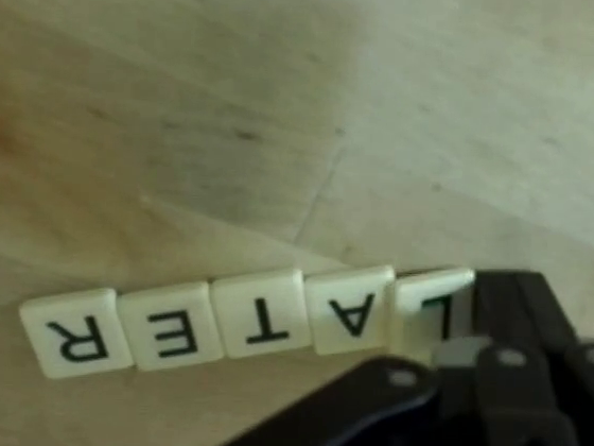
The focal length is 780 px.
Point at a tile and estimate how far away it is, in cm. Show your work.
Pixel: (348, 297)
Endpoints: (309, 316), (391, 305)
Apparent span = √((391 - 309)² + (316 - 305)²) = 83 px
Actual span ≈ 1.8 cm
Depth = focal length × actual span / apparent span = 780 × 1.8 / 83 = 16.9 cm
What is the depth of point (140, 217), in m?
0.151
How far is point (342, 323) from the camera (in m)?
0.167
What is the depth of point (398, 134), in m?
0.148
